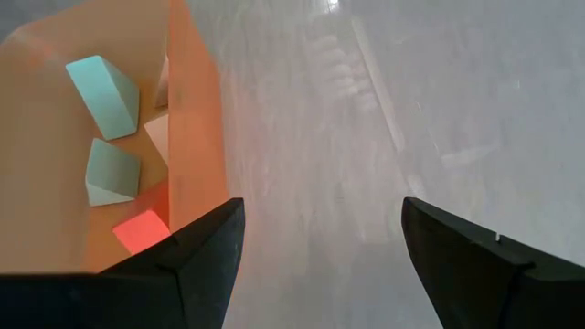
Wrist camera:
**Question:** Suppose the image is cut in two down the middle and only the left piece is saved. Is the red block near (143,229) in the saved piece?
**Answer:** yes

**Question:** If a waterline drawn on the image rose steadily from its bottom edge, which of the red block near (143,229) or the green block near (108,90) would it reach last?
**Answer:** the green block

